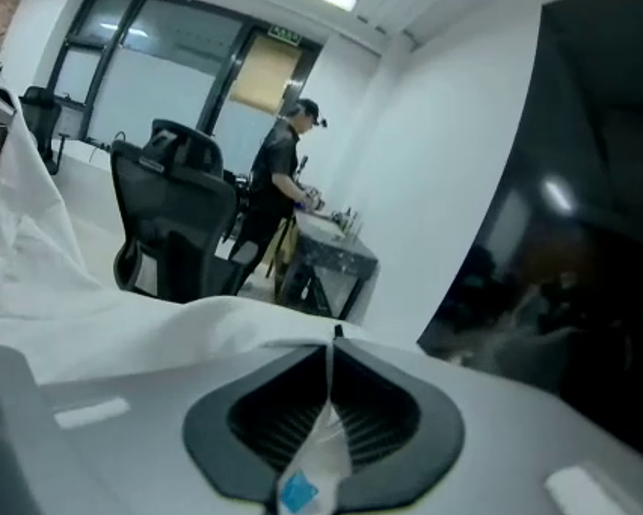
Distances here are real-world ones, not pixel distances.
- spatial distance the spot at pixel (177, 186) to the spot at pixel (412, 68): 2.15m
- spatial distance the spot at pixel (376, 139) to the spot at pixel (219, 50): 2.10m
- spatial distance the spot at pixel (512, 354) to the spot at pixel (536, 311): 0.06m
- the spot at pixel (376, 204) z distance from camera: 1.57m
